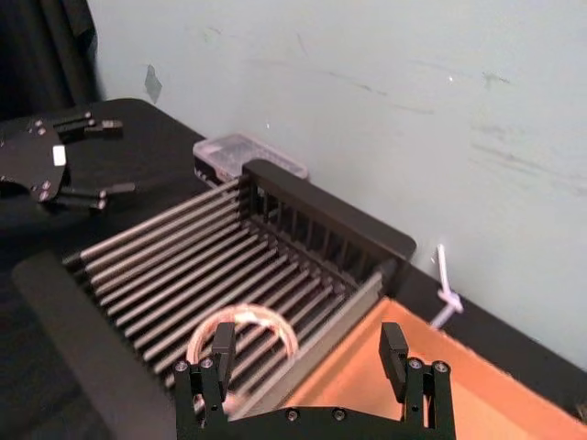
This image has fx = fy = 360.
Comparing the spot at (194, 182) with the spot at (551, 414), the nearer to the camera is the spot at (551, 414).
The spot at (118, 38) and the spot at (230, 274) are 0.679 m apart.
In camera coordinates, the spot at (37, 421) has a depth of 0.271 m.
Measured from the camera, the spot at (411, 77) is 0.348 m away.
